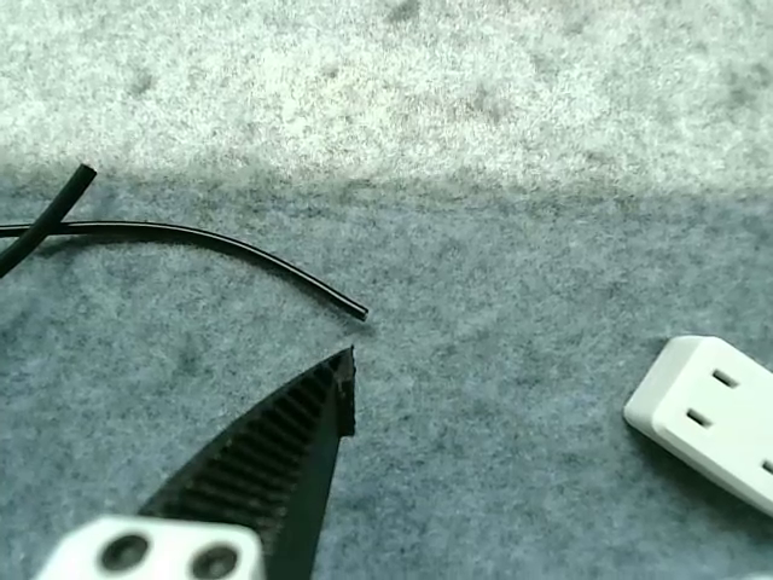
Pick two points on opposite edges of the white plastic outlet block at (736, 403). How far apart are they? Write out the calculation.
Real size ≈ 3.0 cm
Edge pixels: (694, 467), (761, 367)
Size in the image = sqrt((761 - 694)^2 + (467 - 367)^2) = 120 px
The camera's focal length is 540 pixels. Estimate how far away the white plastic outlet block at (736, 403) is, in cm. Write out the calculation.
Depth = focal length * real size / size in the image = 540 * 3.0 / 120 = 13.5 cm
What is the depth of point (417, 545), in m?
0.152
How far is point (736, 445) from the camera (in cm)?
13.3
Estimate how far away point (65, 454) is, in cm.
15.9
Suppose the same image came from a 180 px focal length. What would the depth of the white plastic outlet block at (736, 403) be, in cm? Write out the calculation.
Depth = focal length * real size / size in the image = 180 * 3.0 / 120 = 4.5 cm
